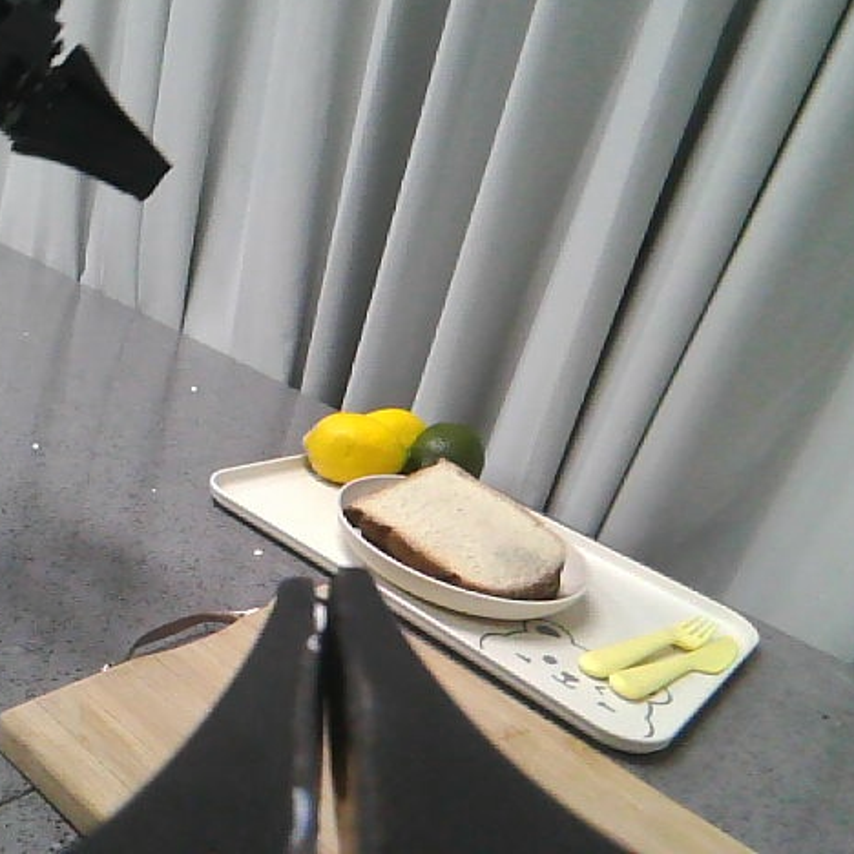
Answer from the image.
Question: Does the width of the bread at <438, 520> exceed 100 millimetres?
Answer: Yes

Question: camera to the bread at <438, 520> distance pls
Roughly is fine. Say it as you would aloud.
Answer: Six hundred forty-two millimetres

